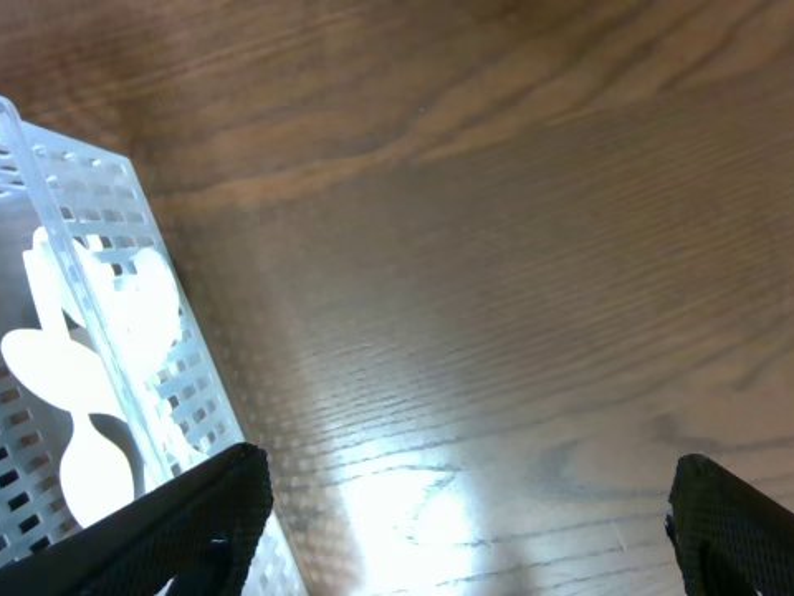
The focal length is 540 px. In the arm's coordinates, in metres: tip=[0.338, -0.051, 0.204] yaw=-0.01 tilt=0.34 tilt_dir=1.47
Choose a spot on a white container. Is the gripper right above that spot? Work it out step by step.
White container: at (28, 179)
Spot straight below the gripper: (456, 323)
Gap right in the image: about -0.177 m
Gap up in the image: about 0.070 m
Image right, in the arm's axes = (cos(yaw), sin(yaw)) = (cos(-0.01), sin(-0.01)) = (1.000, -0.010)
Image up, in the arm's axes = (-sin(yaw), cos(yaw)) = (0.010, 1.000)
Move = gap right * image right + gap up * image up = -0.177 * (1.000, -0.010) + 0.070 * (0.010, 1.000) = (-0.176, 0.072) m
Target = tip + move = (0.338, -0.051) + (-0.176, 0.072) = (0.162, 0.021) m
Distance to move = sqrt((-0.176)^2 + 0.072^2) = 0.190 m
Lined up (within 0.02 m)? 0.190 >= 0.02, so no
